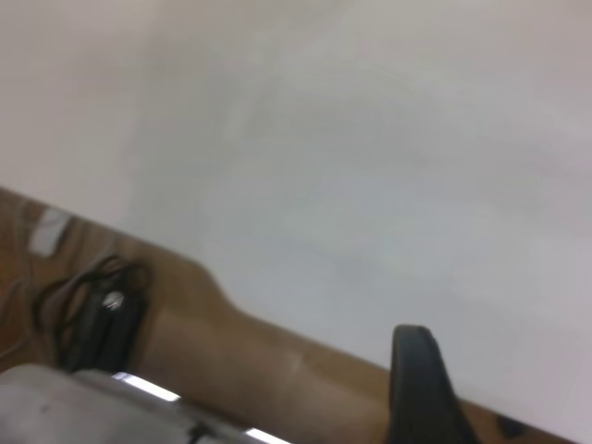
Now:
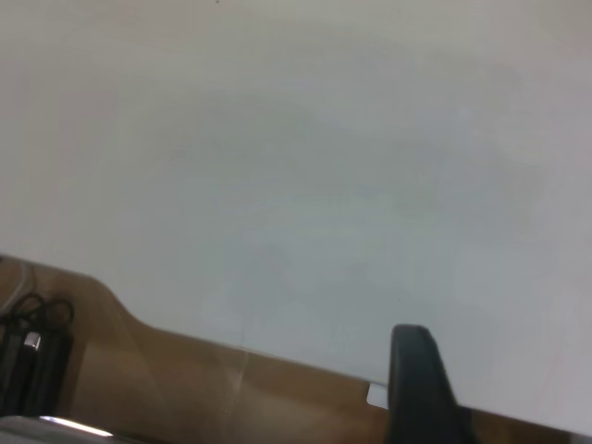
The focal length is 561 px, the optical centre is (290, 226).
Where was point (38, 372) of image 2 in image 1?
[114, 330]
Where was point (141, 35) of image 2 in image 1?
[256, 36]
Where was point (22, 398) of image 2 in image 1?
[98, 352]
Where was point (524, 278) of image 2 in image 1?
out of view
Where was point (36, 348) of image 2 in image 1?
[115, 307]
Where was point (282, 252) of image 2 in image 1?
[371, 258]
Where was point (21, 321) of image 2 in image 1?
[103, 281]
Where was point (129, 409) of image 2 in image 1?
[194, 375]
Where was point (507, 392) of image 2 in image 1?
[582, 421]
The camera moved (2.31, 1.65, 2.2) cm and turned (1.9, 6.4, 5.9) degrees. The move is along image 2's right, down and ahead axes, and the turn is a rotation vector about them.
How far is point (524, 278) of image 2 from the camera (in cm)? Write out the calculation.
In image 1: out of view, so can't triangulate
Depth ≈ 41.1 cm
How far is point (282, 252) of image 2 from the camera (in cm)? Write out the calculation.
In image 1: (371, 258)
Lens distortion: small
Corrected for the turn = (371, 258) rotated by (-1.9, -6.4, -5.9) degrees = (312, 271)
Disparity in x = 312 - 282 = 30 px
Pixels from centre = 312 - 290 = 22 px
Depth = (focal length * move right - pixels from centre * move ahead) / disparity = (561 * 2.31 - 22 * 2.2) / 30 = (1295.91 - 48.4) / 30 = 1247.51 / 30 = 41.6 cm
